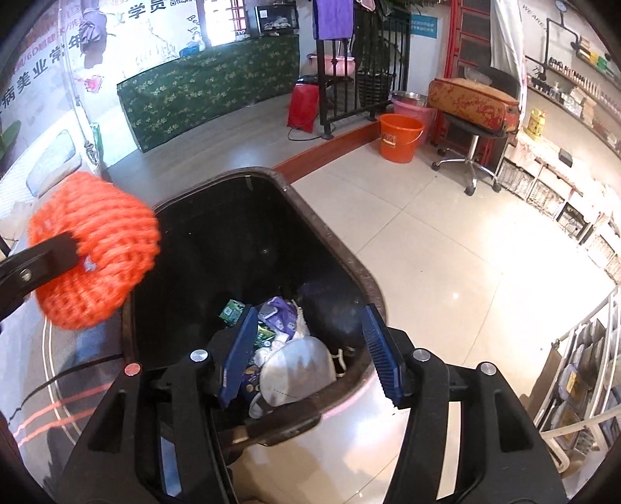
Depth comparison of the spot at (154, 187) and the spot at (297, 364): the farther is the spot at (154, 187).
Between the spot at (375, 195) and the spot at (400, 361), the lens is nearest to the spot at (400, 361).
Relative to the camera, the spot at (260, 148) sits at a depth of 4 ft.
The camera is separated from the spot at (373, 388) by 2 ft.
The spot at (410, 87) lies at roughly 5 ft from the camera.
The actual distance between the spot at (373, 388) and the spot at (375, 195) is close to 3 ft.
